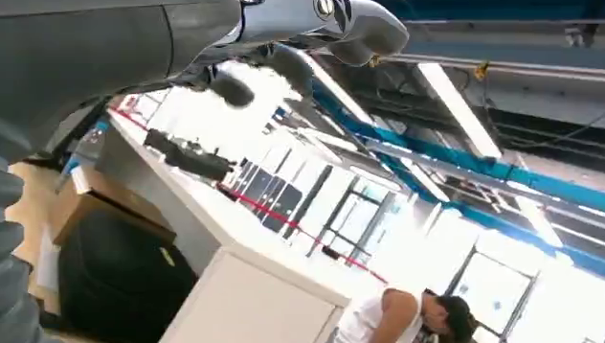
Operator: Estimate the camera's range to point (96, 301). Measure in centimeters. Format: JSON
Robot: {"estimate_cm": 56.8}
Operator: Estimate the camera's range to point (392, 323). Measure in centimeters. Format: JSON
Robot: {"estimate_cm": 202.8}
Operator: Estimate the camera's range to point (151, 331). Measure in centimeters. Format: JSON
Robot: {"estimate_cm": 62.0}
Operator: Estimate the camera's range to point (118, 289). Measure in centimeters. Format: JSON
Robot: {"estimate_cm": 57.9}
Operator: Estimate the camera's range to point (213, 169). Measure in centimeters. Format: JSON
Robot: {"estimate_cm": 83.1}
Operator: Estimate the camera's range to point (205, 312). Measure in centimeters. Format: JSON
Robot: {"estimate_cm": 43.3}
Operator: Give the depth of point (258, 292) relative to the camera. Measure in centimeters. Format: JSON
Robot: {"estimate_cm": 46.0}
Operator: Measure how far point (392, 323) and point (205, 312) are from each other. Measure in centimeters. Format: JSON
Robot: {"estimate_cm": 178.7}
